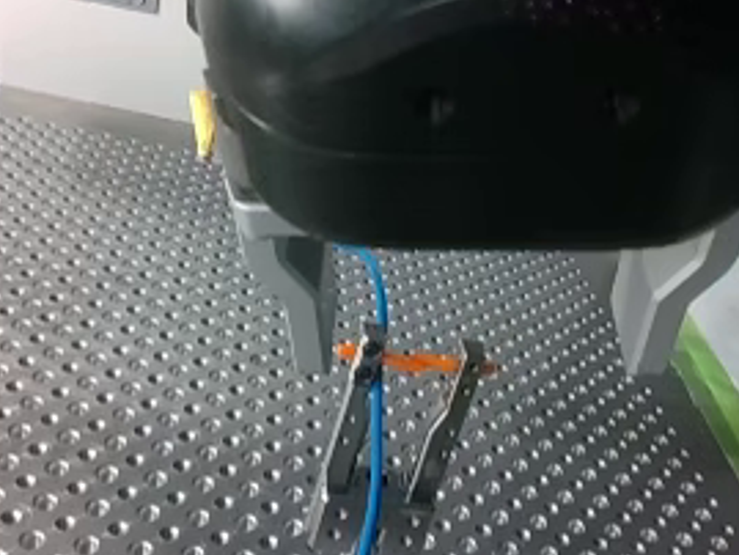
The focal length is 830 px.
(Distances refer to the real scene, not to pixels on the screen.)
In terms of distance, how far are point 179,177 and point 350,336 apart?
0.220 metres

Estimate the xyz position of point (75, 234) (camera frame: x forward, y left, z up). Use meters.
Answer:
(0.533, 0.182, 0.026)

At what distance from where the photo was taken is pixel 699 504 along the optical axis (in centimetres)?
43.9

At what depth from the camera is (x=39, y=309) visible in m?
0.455

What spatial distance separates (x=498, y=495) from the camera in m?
0.408

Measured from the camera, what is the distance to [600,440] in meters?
0.469

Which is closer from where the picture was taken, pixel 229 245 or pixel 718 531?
pixel 718 531

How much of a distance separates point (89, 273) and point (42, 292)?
3.5 centimetres

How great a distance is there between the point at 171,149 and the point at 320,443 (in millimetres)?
354

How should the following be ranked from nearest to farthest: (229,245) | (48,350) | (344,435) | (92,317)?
(344,435) < (48,350) < (92,317) < (229,245)

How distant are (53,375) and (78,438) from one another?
0.150 ft

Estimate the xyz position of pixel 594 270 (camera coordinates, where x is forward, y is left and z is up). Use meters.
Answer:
(0.681, -0.186, 0.006)

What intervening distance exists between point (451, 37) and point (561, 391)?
45.4cm

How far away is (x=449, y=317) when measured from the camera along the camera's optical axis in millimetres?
555

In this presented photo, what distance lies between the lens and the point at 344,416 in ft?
0.646

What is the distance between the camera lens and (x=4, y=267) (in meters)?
0.482

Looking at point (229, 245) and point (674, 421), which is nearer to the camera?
point (674, 421)

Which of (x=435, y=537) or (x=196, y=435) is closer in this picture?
(x=435, y=537)

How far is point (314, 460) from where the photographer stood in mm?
401

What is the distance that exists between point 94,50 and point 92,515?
522mm

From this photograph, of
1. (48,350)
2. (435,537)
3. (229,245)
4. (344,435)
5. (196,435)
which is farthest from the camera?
(229,245)

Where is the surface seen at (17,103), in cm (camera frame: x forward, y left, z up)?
(68.8, 27.8, 13.8)

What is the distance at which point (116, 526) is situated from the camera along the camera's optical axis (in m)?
0.342
